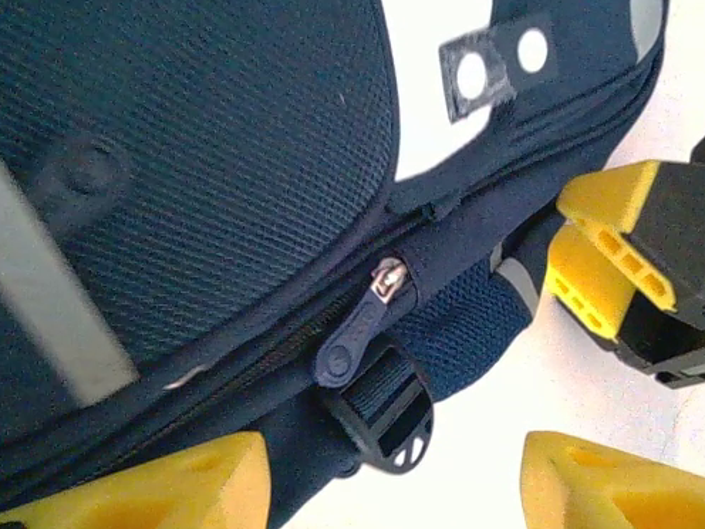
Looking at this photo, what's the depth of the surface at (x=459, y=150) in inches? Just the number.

7.1

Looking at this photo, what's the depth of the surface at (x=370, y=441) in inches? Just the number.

6.2

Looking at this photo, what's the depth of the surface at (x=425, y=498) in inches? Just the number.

9.1

